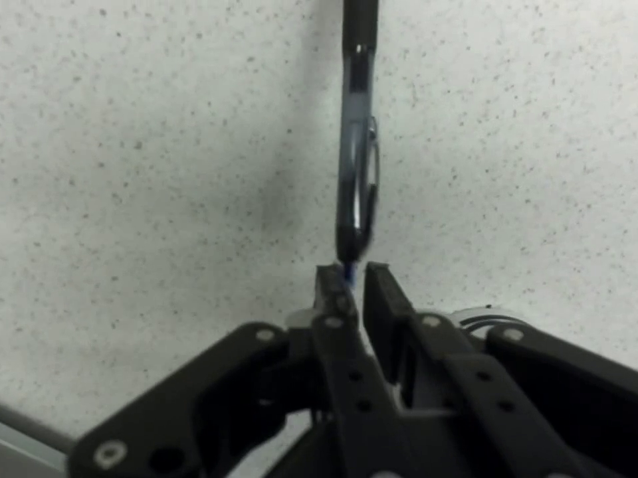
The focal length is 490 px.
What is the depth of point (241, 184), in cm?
20.3
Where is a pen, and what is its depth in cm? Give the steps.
Location: (357, 166)
Opposite edges: (340, 139), (376, 141)
Span in the image = √((376 − 340)² + (141 − 139)²) = 36 px
True span ≈ 1.3 cm
Depth = focal length × true span ÷ span in the image = 490 × 1.3 ÷ 36 = 17.7 cm
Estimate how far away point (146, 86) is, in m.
0.184
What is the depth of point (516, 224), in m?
0.224
